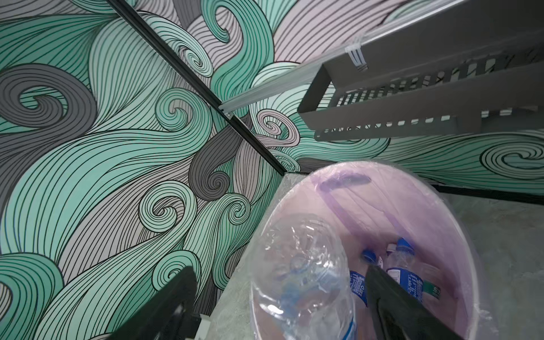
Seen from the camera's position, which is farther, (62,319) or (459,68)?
(62,319)

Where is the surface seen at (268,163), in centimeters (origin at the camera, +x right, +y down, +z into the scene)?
(-5.0, -1.7, 89.7)

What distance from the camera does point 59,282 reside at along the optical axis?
1.599 feet

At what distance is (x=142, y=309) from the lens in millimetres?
67

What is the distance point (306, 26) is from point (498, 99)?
0.978ft

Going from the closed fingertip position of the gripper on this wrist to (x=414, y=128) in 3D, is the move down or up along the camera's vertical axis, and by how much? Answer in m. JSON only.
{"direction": "up", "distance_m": 0.091}

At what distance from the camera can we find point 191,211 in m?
0.691

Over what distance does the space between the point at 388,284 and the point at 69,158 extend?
712mm

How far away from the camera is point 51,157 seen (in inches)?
18.40

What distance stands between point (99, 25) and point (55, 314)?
70.9 centimetres

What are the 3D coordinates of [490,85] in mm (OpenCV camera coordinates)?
(162, -59, 147)

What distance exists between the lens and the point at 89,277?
52.4cm

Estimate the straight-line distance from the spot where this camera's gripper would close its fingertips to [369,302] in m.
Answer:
0.045

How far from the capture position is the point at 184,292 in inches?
3.35

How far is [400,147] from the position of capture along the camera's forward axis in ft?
1.540

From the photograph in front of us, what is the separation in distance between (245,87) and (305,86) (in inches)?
7.95

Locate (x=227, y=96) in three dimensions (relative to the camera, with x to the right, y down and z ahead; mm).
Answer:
(-179, -227, 659)

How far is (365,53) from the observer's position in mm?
295

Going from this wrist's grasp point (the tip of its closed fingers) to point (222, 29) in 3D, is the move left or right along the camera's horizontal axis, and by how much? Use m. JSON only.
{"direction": "left", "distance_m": 0.131}

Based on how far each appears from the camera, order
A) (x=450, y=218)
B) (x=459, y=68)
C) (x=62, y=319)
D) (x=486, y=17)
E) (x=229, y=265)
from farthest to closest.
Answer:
(x=229, y=265), (x=62, y=319), (x=459, y=68), (x=486, y=17), (x=450, y=218)

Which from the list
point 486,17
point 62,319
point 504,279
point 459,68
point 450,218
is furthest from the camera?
point 62,319

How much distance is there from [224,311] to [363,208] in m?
0.614

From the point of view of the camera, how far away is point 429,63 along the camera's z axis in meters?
0.264

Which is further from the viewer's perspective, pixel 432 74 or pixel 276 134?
pixel 276 134

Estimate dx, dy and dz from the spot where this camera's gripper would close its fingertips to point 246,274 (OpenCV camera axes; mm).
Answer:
(-116, 316, 605)

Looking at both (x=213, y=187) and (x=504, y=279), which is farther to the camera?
(x=213, y=187)

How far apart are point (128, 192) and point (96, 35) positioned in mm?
405
